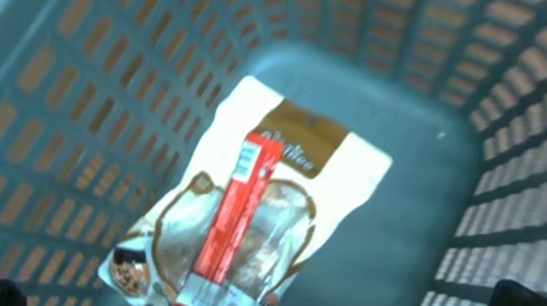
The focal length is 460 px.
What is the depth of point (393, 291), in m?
0.362
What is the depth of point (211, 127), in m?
0.423
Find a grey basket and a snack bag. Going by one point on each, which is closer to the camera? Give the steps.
Grey basket: pixel (467, 17), depth ≈ 28.9 cm
Snack bag: pixel (207, 261), depth ≈ 36.1 cm
Comparison: 28.9 < 36.1
Closer: grey basket
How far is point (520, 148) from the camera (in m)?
0.302
